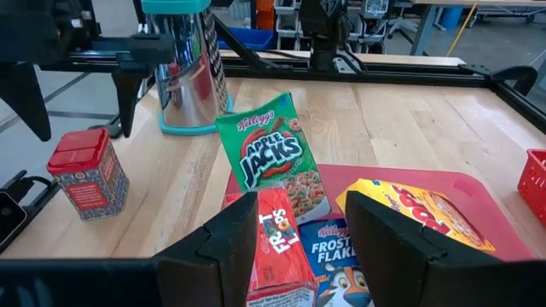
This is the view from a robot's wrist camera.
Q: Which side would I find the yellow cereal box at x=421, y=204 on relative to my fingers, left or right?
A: right
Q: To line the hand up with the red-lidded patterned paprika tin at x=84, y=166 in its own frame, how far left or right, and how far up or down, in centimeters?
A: left 19.7, down 4.9
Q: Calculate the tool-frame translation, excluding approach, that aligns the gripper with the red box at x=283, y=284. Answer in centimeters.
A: left 0.6, down 5.6
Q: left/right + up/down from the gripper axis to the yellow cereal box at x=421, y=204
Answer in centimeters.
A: right 12.3, down 7.3
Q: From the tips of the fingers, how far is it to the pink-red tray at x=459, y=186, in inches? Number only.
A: 10.0
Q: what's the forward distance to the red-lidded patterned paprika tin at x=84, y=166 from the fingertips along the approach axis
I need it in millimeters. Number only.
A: 151
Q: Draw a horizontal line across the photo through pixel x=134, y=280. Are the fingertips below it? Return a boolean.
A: false
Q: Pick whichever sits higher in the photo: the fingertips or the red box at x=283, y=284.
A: the fingertips
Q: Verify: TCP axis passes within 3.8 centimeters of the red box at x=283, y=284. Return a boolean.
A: false
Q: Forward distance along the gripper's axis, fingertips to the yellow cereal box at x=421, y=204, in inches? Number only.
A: 4.8
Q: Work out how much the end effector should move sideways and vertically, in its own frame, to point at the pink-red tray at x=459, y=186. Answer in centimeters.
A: right 18.2, down 7.5
